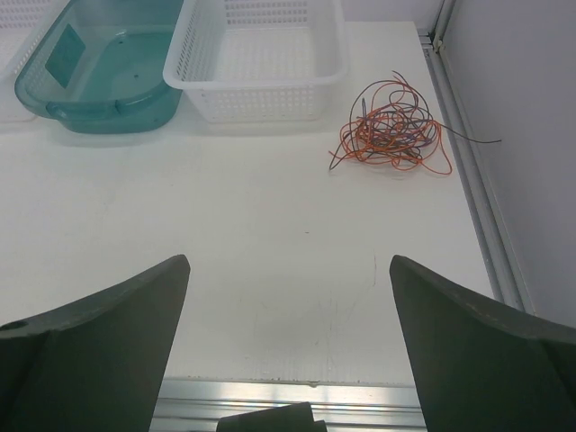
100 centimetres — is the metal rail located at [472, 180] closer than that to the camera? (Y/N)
Y
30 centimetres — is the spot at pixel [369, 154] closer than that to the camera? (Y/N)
N
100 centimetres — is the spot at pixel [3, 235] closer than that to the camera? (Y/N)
Y
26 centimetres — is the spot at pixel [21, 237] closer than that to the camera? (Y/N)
N
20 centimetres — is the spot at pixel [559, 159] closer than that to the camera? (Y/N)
N
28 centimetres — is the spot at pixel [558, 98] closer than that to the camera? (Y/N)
N
